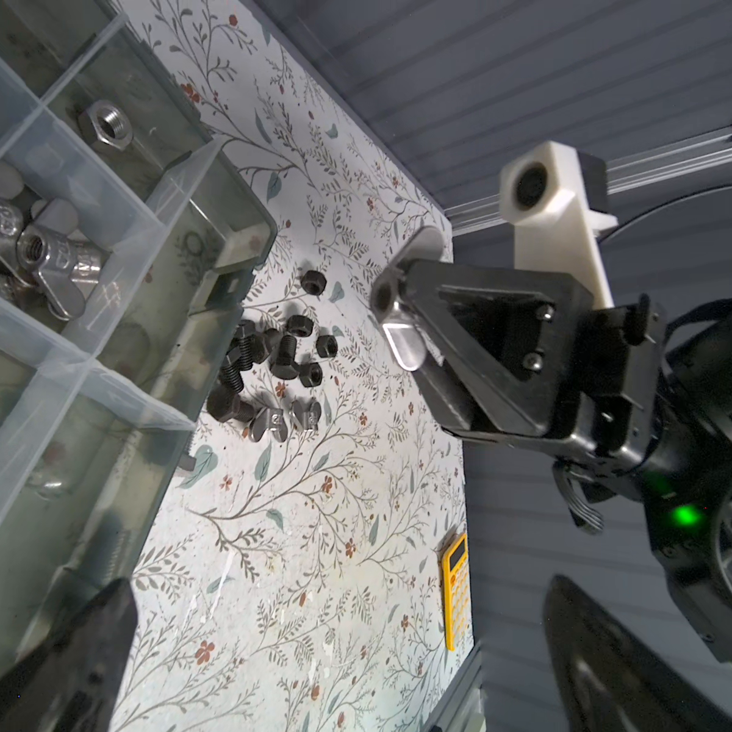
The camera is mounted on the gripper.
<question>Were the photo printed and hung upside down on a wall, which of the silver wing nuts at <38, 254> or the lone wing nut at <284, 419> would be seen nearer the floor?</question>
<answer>the silver wing nuts</answer>
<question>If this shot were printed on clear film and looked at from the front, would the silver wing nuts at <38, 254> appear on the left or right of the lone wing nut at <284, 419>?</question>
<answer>left</answer>
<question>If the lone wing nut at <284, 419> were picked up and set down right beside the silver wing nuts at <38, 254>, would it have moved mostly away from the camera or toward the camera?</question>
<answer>toward the camera</answer>
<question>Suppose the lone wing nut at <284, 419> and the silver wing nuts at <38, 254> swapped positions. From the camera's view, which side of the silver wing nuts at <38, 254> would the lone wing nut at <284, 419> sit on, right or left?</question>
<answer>left</answer>
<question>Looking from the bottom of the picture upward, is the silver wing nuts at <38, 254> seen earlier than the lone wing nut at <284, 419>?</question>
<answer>no</answer>
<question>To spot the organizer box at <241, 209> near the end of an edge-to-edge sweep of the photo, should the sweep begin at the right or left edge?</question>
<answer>right</answer>
